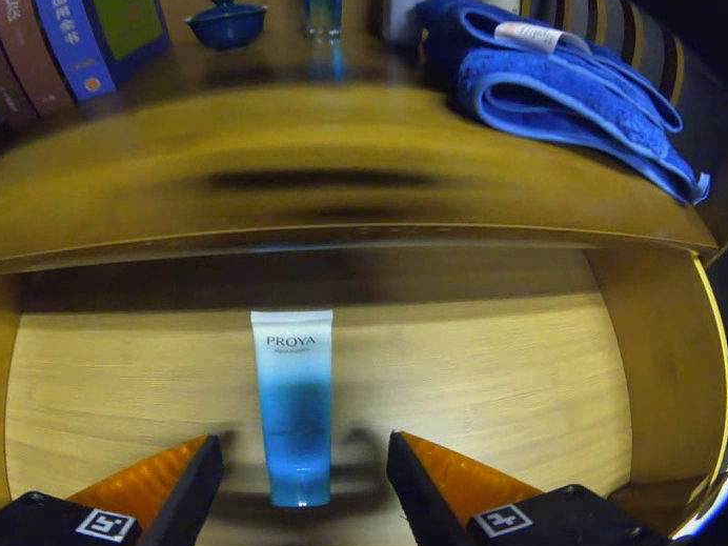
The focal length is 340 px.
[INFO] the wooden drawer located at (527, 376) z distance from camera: 7.9 in
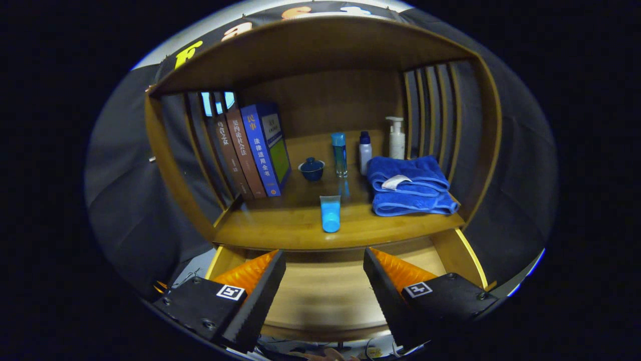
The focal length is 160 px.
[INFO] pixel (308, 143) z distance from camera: 20.2 in
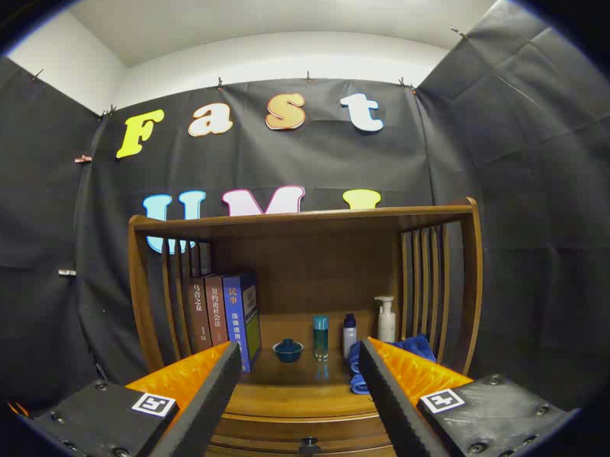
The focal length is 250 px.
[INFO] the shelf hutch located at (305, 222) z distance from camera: 15.2 in
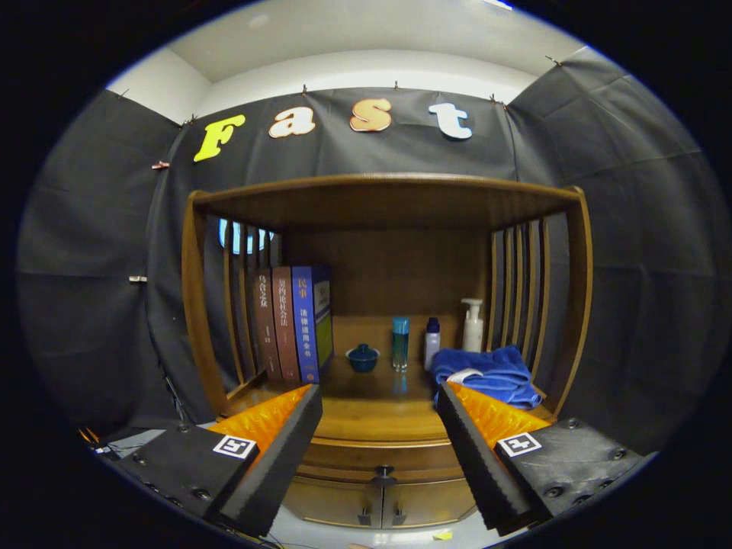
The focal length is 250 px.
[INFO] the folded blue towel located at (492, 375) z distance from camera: 13.1 in
